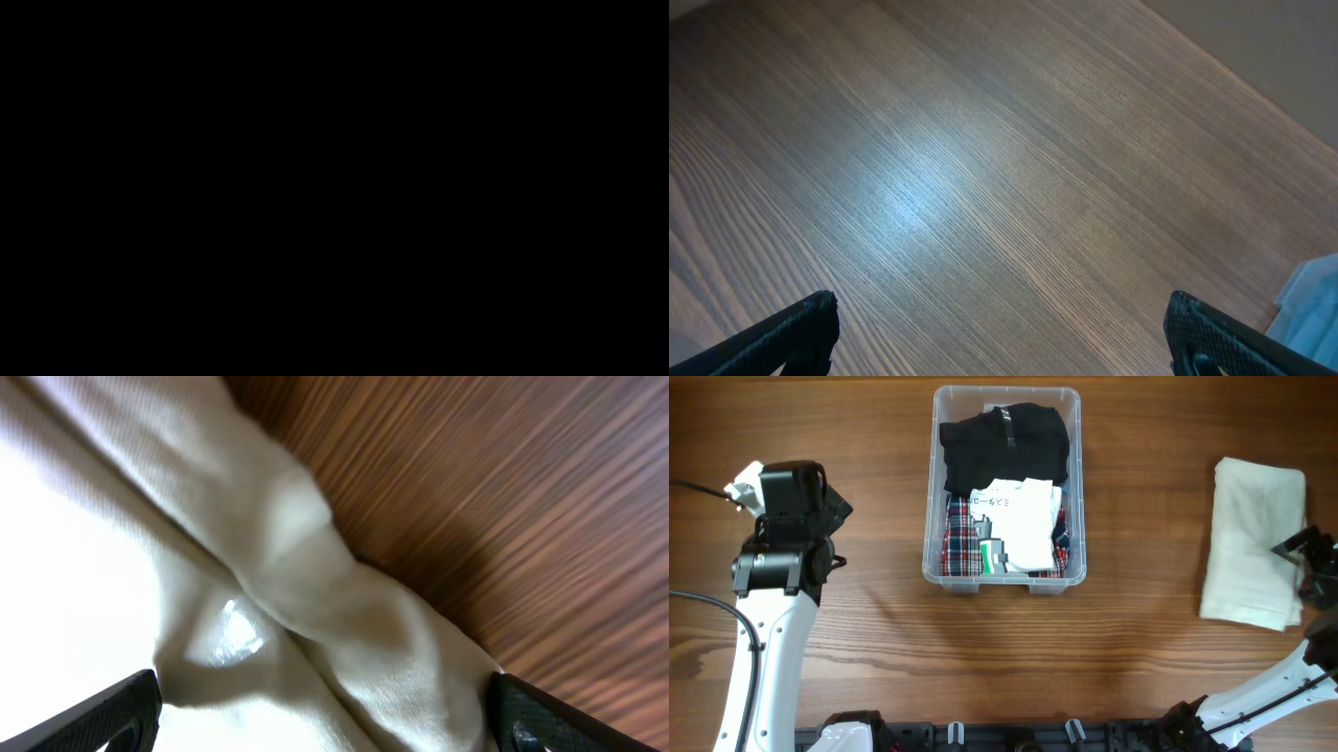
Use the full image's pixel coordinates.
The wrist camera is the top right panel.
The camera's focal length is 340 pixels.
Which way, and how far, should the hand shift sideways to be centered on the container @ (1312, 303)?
Close to 28.1 cm to the right.

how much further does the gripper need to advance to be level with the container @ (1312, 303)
Close to 16.0 cm.

